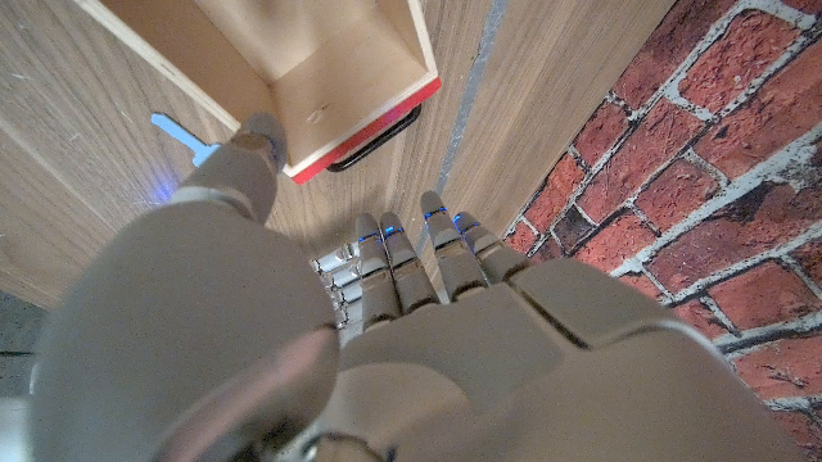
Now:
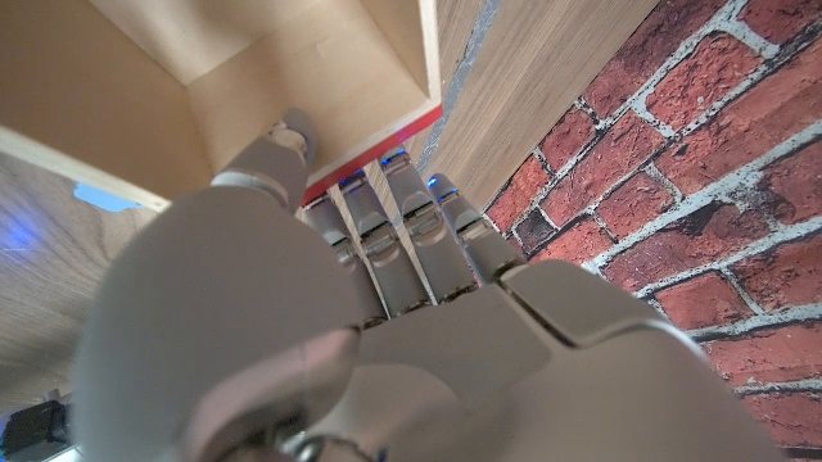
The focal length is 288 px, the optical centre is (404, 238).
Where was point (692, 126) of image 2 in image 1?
[731, 106]
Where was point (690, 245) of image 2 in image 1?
[742, 233]
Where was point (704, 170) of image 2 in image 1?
[749, 150]
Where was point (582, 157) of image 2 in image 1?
[616, 149]
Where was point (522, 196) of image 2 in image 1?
[558, 195]
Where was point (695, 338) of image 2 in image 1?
[757, 337]
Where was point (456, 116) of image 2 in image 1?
[478, 109]
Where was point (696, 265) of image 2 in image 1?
[751, 254]
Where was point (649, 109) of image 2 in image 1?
[682, 95]
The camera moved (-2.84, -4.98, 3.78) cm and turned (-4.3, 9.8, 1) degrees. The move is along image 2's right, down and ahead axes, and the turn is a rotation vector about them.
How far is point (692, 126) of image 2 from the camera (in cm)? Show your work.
Match in image 1: (731, 106)
Lens distortion: small, but non-square pixels can throw off triangulation
Depth ≈ 33.9 cm
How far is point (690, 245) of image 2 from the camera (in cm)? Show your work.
Match in image 1: (742, 233)
Lens distortion: small
With the camera's turn undone = (742, 233) rotated by (4.3, -9.8, -1) degrees = (644, 209)
Parallax in x = 644 − 690 = -46 px
Pixels from centre = 644 − 404 = 240 px
Depth = (focal length × move right − pixels from centre × move ahead) / parallax = (288 × (-2.84) − 240 × 3.78) / (-46) = (-817.92 − 907.2) / (-46) = -1725.12 / (-46) = 37.5 cm
